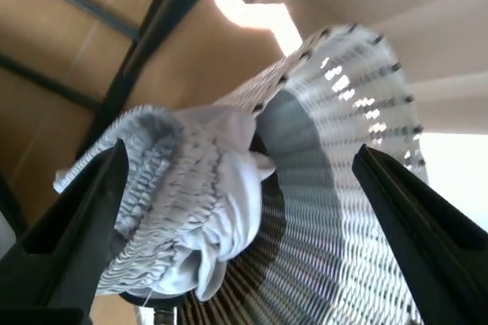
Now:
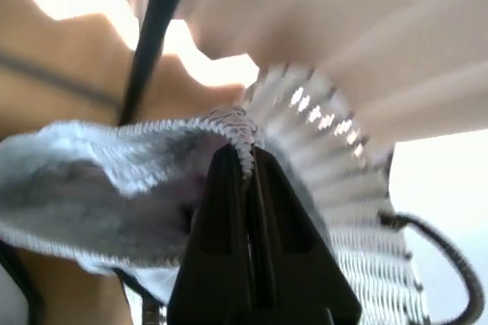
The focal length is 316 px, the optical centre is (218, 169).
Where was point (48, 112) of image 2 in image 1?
[55, 29]
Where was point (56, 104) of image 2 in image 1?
[65, 22]
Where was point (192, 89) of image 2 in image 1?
[219, 30]
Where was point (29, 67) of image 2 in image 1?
out of view
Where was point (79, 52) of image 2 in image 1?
out of view
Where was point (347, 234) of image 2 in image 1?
[364, 222]
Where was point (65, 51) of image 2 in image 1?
out of view
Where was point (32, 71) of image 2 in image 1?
out of view
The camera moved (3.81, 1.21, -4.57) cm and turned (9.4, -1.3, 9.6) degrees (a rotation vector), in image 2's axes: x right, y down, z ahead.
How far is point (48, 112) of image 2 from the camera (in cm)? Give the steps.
Match in image 1: (55, 29)
Lens distortion: small
Corrected for the turn = (55, 29) rotated by (-9.4, 1.3, -9.6) degrees = (56, 114)
Shift in x = 56 − 48 = 8 px, too small to triangulate
Depth by eye ≈ 62.1 cm
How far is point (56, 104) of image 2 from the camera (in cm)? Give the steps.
Match in image 1: (65, 22)
Lens distortion: small
Corrected for the turn = (65, 22) rotated by (-9.4, 1.3, -9.6) degrees = (65, 107)
Shift in x = 65 − 56 = 9 px, too small to triangulate
Depth by eye ≈ 62.7 cm
